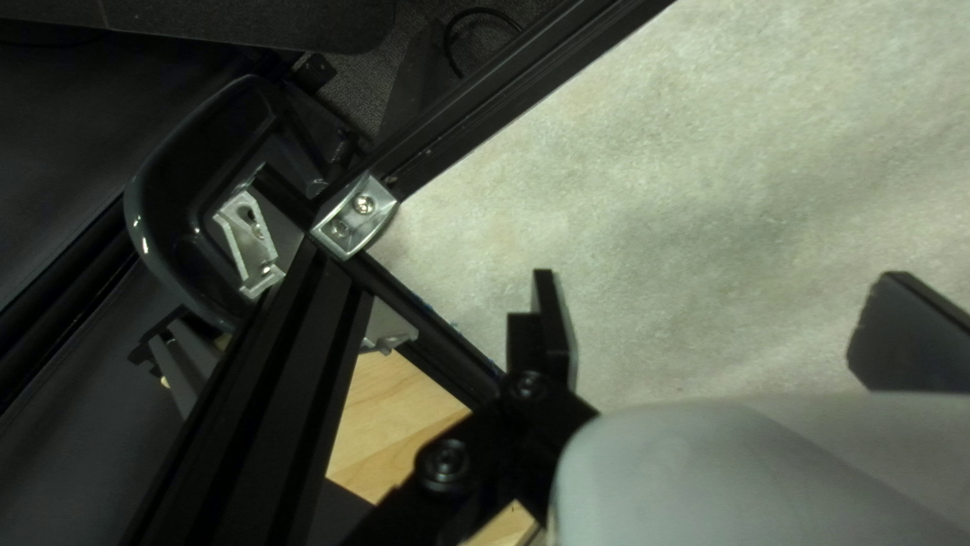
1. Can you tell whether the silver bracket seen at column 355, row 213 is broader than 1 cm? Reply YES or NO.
YES
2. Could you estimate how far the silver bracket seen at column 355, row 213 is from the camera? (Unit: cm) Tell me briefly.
The camera is separated from the silver bracket seen at column 355, row 213 by 22.6 cm.
